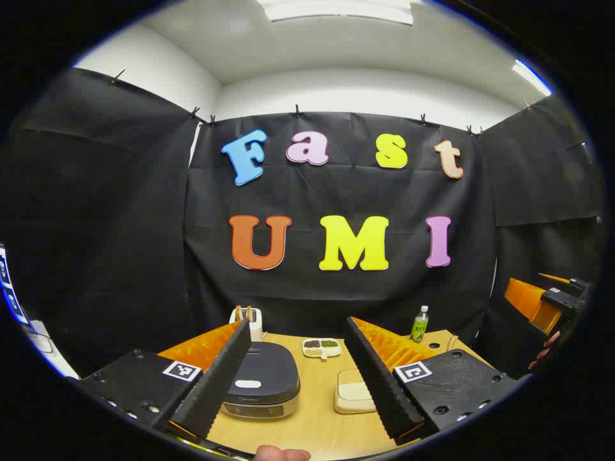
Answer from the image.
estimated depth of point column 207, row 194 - 0.975 m
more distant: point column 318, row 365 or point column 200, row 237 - point column 200, row 237
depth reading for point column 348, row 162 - 0.971 m
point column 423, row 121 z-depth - 0.965 m
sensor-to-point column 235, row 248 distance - 0.952 m
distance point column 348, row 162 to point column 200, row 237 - 0.874 m
